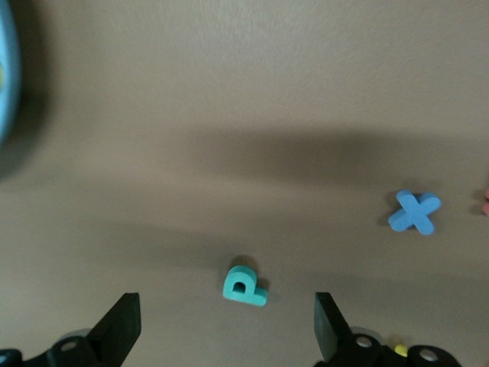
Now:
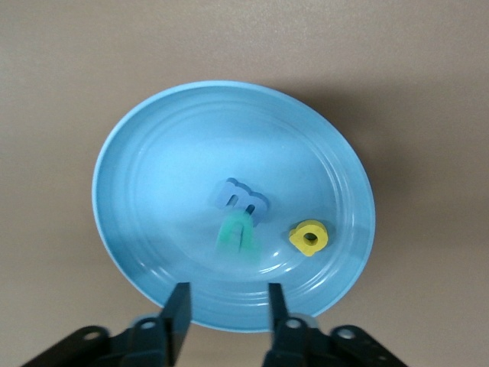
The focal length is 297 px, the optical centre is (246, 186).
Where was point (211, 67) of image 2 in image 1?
out of view
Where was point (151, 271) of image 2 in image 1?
out of view
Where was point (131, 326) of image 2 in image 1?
on the gripper
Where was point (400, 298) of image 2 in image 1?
[104, 190]
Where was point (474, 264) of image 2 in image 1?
[174, 154]
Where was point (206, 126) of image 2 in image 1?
out of view
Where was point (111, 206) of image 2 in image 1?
out of view
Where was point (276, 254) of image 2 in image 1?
out of view
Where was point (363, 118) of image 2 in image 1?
out of view
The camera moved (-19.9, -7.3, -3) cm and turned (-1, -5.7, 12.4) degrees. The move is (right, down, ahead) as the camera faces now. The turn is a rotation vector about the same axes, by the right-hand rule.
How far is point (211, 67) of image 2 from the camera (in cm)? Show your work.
Match in image 1: out of view, so can't triangulate
Depth by eye: about 18.9 cm
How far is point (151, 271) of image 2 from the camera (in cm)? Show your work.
Match in image 1: out of view, so can't triangulate
Depth by eye: about 24.2 cm
